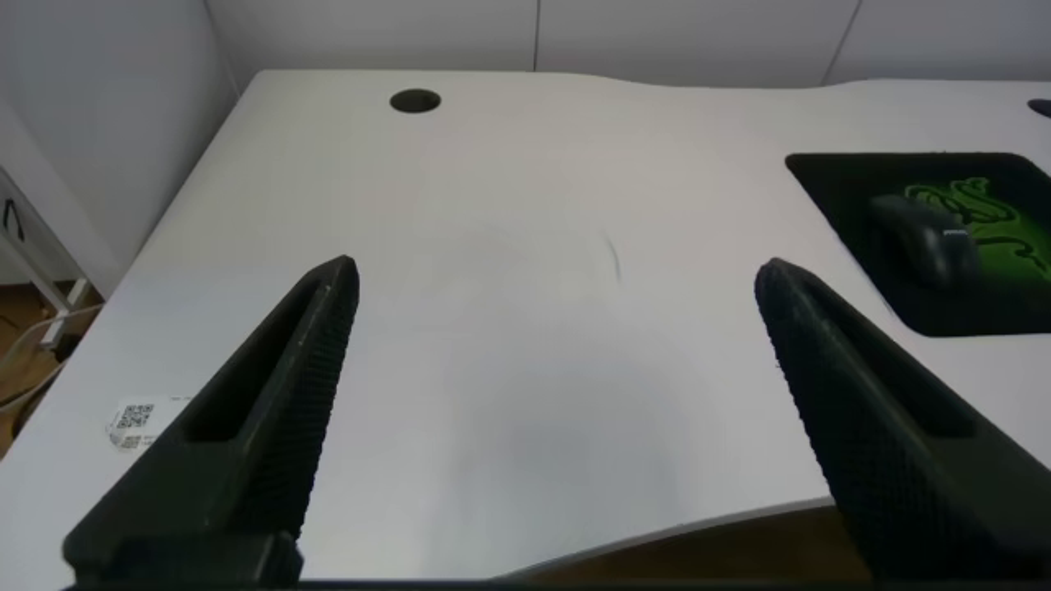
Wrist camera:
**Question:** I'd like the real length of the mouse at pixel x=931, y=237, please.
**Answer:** 9.6 cm

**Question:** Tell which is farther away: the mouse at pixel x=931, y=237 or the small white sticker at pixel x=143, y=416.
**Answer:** The mouse

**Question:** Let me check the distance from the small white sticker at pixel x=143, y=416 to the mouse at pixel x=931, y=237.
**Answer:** 59.1 cm

